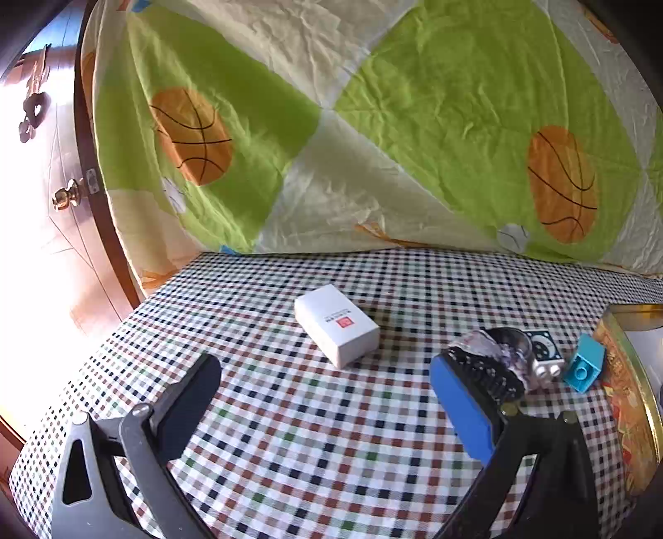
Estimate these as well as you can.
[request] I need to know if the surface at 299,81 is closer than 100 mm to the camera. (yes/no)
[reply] No
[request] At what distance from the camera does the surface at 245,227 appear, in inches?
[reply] 13.0 in
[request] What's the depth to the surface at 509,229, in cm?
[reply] 26.9 cm
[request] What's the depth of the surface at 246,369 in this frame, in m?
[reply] 0.201 m
